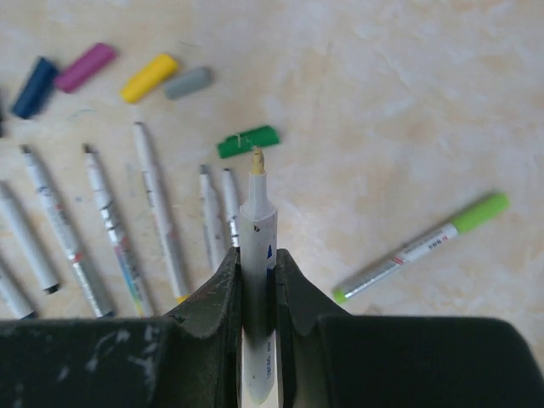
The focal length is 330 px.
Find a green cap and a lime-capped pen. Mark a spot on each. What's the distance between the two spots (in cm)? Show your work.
Green cap: at (263, 136), depth ~ 22.2 cm
Lime-capped pen: at (490, 207), depth ~ 23.6 cm
Difference across the image ~ 16.8 cm
Depth difference = 23.6 - 22.2 = 1.4 cm
Distance = sqrt(difference across the image**2 + depth difference**2) = sqrt(16.8**2 + 1.4**2) = 16.9 cm
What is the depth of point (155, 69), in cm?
21.4
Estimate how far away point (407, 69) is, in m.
0.230
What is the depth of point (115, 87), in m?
0.223
